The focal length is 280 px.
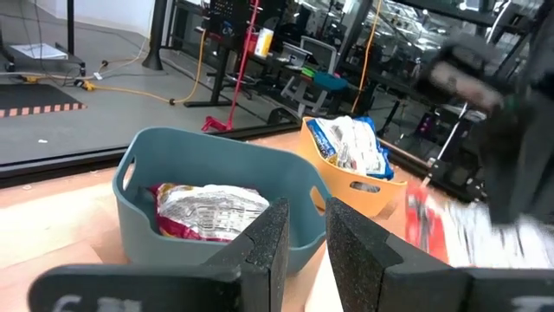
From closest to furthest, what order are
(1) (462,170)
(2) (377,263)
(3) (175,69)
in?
(2) (377,263)
(1) (462,170)
(3) (175,69)

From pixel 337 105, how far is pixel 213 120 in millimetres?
1033

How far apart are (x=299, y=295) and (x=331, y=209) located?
0.21 metres

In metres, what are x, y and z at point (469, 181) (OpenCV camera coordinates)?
(0.436, 0.054, 0.637)

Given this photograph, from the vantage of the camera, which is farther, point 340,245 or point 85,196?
point 85,196

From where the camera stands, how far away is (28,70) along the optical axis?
1998 mm

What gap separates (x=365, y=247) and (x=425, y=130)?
3.50 meters

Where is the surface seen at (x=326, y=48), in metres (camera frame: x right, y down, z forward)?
(0.413, -0.961, 2.448)

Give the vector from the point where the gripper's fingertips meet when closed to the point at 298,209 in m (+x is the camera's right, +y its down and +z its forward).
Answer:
(0.013, 0.045, 0.239)

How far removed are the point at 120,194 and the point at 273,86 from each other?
328.1 cm

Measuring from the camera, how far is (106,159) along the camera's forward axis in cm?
33.3

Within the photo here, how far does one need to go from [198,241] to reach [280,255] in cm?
16.4

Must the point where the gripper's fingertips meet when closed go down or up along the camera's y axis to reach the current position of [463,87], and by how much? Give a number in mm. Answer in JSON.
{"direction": "up", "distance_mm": 72}

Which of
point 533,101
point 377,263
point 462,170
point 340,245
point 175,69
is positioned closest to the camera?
point 377,263

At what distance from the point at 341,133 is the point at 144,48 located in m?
3.65

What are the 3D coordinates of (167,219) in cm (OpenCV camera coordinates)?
(-10.2, 5.6, 25.4)

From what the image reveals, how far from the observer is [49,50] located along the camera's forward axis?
2127 mm

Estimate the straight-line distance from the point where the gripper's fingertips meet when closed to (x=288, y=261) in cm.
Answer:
16.1

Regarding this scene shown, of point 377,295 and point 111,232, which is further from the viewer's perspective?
point 111,232

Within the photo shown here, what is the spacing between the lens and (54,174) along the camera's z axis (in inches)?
11.67

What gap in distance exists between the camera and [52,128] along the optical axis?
158.0 centimetres

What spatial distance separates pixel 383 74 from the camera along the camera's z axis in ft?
10.49

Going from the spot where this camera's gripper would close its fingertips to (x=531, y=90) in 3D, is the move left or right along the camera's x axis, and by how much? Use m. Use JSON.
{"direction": "right", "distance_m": 0.151}

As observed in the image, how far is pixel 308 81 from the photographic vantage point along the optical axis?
2094 millimetres

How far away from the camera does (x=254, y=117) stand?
2.76 m

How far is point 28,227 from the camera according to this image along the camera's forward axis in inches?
9.39

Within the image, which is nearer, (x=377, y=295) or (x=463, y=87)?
(x=377, y=295)
